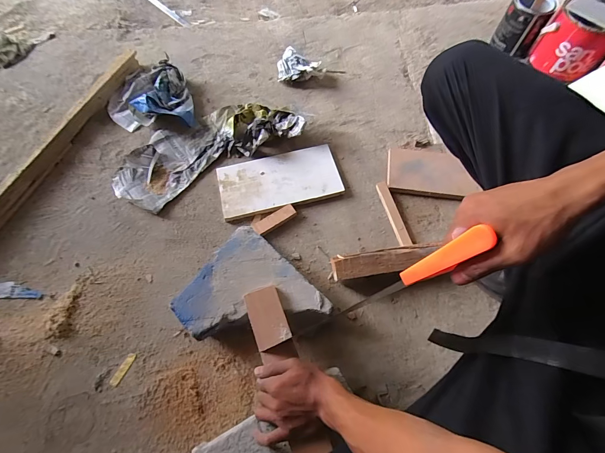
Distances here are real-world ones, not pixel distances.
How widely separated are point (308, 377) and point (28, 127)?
90.9cm

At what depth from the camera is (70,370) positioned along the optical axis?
558mm

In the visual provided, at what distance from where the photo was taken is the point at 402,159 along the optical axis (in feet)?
2.362

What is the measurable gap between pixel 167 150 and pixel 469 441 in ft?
2.523

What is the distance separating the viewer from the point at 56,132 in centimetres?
72.4

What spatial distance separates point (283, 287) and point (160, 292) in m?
0.261

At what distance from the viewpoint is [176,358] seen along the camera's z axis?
56.2 centimetres

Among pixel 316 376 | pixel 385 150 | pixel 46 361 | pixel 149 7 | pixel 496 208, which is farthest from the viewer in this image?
pixel 149 7

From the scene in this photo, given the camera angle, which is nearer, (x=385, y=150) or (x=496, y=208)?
(x=496, y=208)

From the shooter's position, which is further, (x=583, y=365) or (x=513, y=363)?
(x=513, y=363)

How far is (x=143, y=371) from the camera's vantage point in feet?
1.820

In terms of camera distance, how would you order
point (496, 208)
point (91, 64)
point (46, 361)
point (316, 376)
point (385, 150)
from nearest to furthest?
point (496, 208)
point (316, 376)
point (46, 361)
point (385, 150)
point (91, 64)

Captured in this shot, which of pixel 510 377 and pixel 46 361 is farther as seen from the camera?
pixel 46 361

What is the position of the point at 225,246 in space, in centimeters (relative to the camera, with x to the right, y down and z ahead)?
(-14.3, 3.6, 57.3)

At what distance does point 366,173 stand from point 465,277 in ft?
1.524

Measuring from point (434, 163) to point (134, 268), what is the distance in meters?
0.694

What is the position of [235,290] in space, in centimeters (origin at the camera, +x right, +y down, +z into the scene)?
(-11.8, 11.3, 54.2)

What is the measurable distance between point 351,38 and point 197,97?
1.608 feet

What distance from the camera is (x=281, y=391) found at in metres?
0.430

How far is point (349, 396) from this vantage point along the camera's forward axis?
1.244 feet

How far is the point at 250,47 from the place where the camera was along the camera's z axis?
0.907m

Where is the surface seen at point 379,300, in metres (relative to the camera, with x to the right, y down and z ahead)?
(0.151, 0.146, 0.607)

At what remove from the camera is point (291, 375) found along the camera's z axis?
43.9cm
